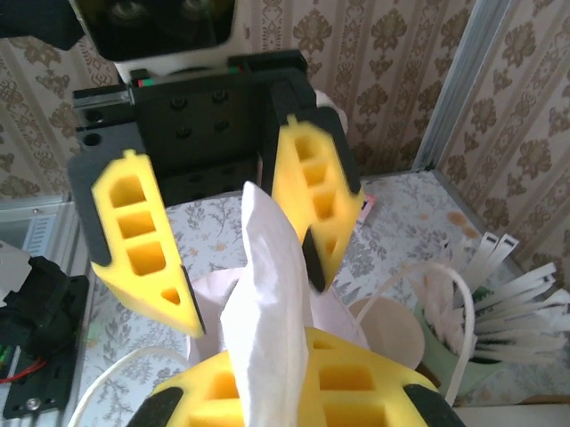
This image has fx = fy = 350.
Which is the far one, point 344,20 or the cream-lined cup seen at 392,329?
point 344,20
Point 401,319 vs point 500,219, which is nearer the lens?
point 401,319
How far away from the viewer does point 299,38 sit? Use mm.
around 585 millimetres
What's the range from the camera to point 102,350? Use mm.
around 485 millimetres
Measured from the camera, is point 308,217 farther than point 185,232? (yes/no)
no
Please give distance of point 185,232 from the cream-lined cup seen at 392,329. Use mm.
around 416 millimetres
